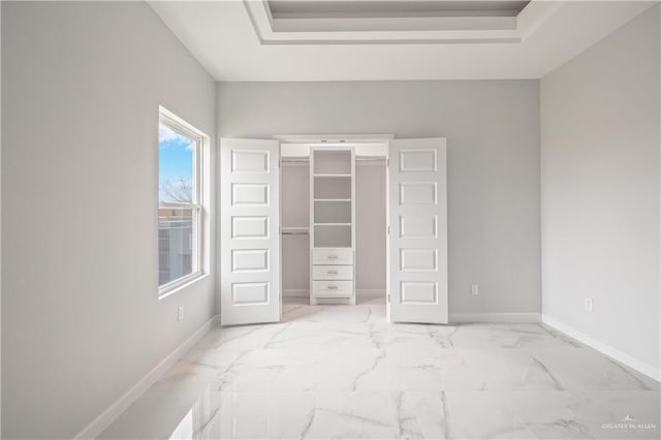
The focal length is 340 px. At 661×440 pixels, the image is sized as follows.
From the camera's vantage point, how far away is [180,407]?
7.34 ft

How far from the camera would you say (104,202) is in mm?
2051

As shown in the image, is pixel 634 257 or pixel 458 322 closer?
pixel 634 257

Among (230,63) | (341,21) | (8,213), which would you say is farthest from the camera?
(230,63)

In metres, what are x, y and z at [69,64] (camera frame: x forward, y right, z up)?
(1.78, -1.35, 0.80)

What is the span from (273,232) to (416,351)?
1.98 meters

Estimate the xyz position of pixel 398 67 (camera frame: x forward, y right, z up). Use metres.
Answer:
(3.69, 0.72, 1.63)

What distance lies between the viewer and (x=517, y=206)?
403cm

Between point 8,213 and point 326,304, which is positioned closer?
point 8,213

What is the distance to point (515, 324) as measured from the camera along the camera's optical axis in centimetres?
394

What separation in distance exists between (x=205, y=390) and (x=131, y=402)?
46 cm

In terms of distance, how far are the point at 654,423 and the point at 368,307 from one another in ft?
10.0

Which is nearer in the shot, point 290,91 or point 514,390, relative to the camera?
point 514,390

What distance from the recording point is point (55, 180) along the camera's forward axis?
1.67 meters

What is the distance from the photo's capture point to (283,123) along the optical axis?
409 centimetres

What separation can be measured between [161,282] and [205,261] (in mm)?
924

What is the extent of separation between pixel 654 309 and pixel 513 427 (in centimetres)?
165

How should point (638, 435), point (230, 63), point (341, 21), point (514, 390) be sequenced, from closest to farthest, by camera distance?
point (638, 435)
point (514, 390)
point (341, 21)
point (230, 63)

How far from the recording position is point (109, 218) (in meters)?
2.10

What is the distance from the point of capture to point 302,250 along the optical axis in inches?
219

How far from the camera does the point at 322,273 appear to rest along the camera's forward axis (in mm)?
5020

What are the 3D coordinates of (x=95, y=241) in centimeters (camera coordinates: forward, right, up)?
(196, -134, -12)

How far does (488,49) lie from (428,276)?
2405 millimetres
